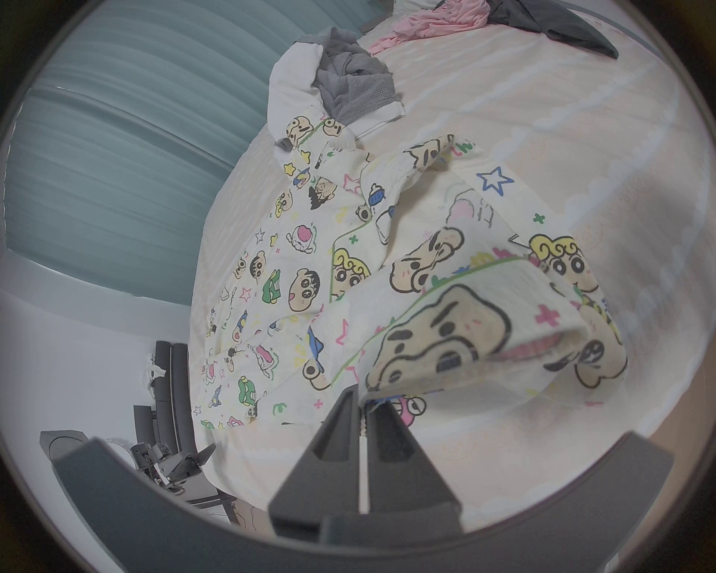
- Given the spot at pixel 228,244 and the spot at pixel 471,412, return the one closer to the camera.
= spot at pixel 471,412
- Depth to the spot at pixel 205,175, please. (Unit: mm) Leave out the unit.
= 1003
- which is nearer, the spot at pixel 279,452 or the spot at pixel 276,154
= spot at pixel 279,452
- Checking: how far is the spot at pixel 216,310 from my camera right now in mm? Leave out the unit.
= 385
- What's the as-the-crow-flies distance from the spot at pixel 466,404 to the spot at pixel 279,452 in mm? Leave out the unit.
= 218
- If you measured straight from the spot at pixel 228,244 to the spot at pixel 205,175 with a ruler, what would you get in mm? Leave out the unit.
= 1092
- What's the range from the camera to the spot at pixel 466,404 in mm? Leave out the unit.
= 96
